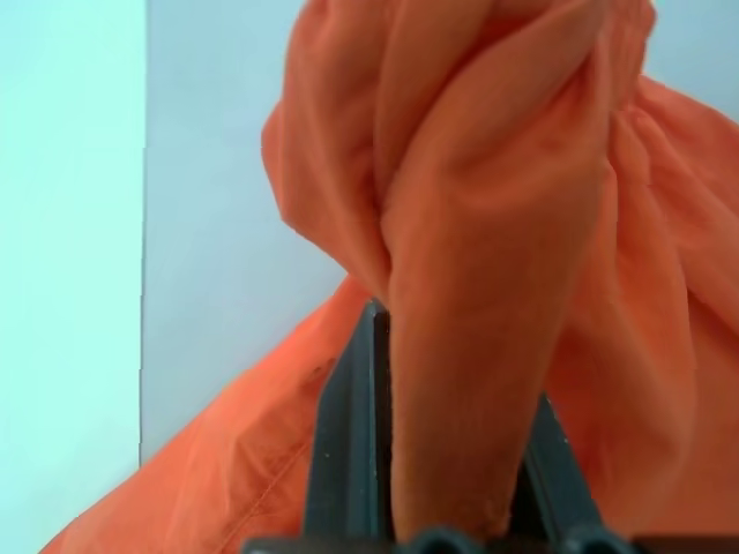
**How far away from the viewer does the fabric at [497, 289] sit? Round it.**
Close to 7 cm.

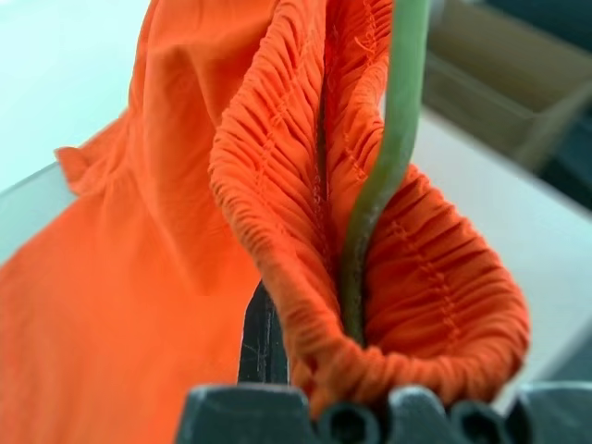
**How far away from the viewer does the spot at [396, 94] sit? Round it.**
Close to 7 cm.

